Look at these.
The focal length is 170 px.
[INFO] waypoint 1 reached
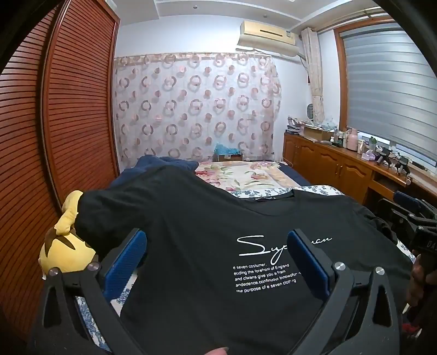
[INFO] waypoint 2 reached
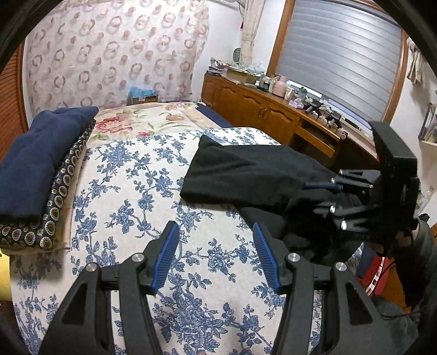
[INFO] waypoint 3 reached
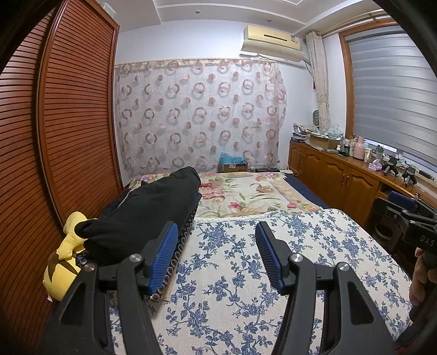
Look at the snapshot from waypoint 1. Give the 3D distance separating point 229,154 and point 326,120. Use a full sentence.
A string stretched from point 229,154 to point 326,120 would measure 1.39 meters.
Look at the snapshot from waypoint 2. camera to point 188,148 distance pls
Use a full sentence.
Point 188,148 lies at roughly 0.37 meters from the camera.
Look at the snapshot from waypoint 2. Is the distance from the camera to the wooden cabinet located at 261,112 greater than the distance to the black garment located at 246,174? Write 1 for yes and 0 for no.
1
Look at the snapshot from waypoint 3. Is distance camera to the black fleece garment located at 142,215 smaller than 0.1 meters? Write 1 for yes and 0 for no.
0
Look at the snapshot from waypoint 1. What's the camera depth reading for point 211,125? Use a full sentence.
Point 211,125 sits 2.06 meters from the camera.
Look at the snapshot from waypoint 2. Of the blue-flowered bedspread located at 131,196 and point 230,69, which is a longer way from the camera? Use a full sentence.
Seen from the camera, of the blue-flowered bedspread located at 131,196 and point 230,69 the further one is point 230,69.
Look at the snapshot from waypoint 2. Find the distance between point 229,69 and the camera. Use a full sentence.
The distance between the lens and point 229,69 is 1.62 meters.
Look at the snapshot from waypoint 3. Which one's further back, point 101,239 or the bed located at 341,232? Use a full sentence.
Between point 101,239 and the bed located at 341,232, the one lying at greater depth is the bed located at 341,232.
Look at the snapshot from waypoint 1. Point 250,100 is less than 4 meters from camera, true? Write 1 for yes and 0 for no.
1
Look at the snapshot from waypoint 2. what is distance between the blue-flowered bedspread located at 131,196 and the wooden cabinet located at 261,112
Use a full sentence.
Measured point to point, the blue-flowered bedspread located at 131,196 and the wooden cabinet located at 261,112 are 1.54 meters apart.
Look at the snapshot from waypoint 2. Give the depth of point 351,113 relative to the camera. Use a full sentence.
Seen from the camera, point 351,113 lies at a depth of 1.12 meters.
